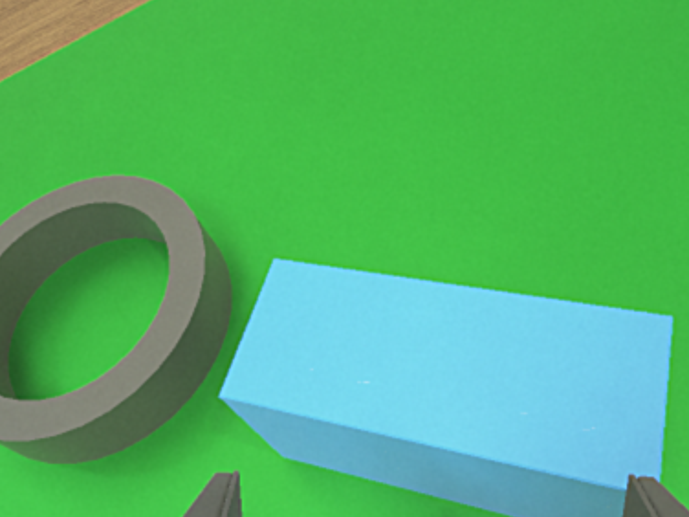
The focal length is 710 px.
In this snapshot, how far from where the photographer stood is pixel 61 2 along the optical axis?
182.9 cm

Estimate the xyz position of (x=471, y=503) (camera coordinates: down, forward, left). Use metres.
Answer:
(0.065, 0.192, -0.034)

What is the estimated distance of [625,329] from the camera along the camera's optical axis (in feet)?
0.520

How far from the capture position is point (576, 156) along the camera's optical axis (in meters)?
0.247

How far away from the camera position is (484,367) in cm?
16.2

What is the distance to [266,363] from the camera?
0.176 meters

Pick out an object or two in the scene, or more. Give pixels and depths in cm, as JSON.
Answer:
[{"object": "block", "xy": [457, 391], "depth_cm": 16.1}]

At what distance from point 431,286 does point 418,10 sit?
17.7 cm

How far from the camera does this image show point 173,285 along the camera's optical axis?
231 millimetres

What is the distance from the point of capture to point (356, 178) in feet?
0.875

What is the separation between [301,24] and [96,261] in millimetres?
141

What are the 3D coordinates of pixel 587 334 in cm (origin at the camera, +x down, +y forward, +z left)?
(1.7, 16.0, -5.4)

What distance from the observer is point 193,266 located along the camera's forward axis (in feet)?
0.763
